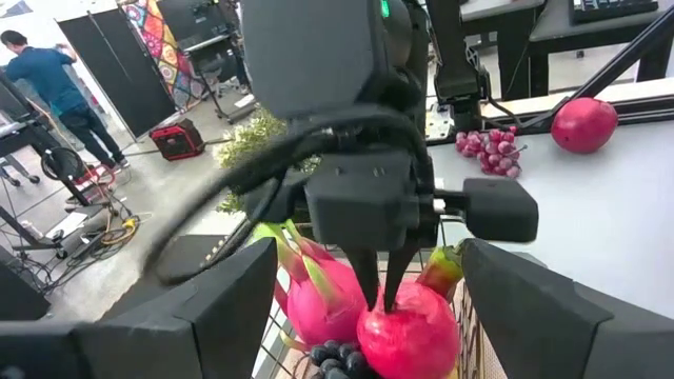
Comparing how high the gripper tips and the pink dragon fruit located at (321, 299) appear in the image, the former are higher.
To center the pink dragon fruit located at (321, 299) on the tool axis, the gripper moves 2.7cm to the left and 14.1cm down.
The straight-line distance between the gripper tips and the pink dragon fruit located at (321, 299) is 21.5cm.
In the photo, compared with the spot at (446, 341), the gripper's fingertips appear higher.
